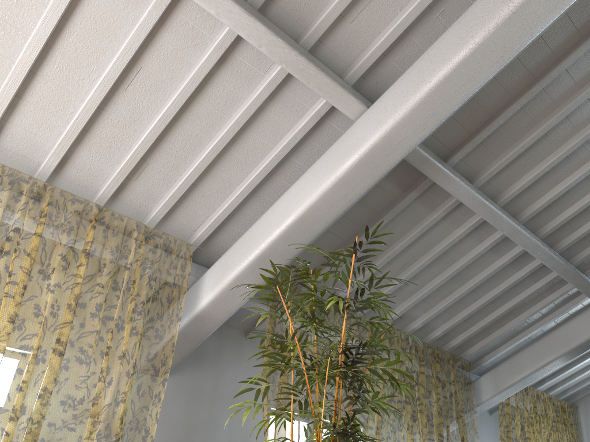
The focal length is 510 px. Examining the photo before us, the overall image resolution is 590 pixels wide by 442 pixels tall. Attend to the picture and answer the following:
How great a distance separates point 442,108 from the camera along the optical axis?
10.5 feet

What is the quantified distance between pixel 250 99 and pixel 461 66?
136 centimetres

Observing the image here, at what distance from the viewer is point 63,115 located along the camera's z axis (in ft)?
10.9

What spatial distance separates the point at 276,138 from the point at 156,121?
2.88 ft

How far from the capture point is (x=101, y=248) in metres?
9.96

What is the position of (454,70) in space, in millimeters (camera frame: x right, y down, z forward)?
(948, -897, 3041)

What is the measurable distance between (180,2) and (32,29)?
852 millimetres

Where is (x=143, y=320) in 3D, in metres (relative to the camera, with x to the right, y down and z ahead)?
(-2.72, 1.79, 9.21)

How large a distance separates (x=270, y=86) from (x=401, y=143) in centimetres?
95

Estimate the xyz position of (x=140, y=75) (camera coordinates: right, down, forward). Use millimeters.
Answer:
(-980, -929, 3249)

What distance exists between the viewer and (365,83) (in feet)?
11.9

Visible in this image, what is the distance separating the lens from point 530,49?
3.74 metres

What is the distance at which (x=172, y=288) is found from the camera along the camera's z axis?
9.20 m

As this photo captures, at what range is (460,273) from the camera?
5.49 meters

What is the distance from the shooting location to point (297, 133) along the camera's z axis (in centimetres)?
373

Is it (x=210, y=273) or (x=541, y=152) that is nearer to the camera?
(x=210, y=273)

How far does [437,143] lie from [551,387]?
6009 mm

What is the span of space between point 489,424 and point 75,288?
1264cm

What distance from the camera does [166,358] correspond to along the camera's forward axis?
30.1 ft

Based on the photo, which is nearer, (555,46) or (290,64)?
(290,64)

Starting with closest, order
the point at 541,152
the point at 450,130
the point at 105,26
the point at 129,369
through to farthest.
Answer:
the point at 105,26 < the point at 450,130 < the point at 541,152 < the point at 129,369

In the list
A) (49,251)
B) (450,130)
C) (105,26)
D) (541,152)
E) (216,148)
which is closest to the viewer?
(105,26)

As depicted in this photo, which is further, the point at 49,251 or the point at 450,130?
the point at 49,251
